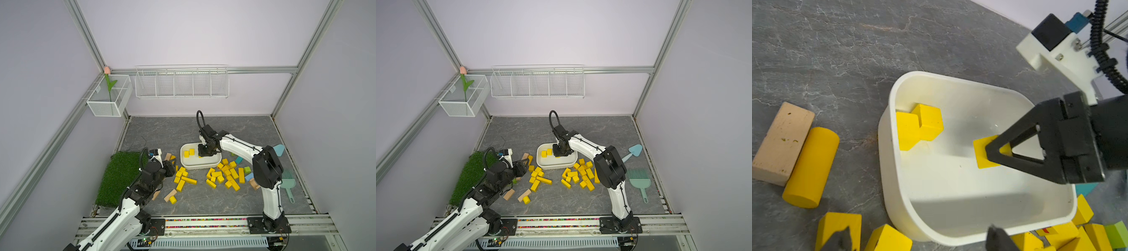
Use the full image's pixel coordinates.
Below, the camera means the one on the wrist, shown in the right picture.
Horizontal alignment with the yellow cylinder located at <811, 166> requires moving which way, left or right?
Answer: left
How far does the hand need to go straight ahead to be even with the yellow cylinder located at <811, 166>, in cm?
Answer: 10.6 cm
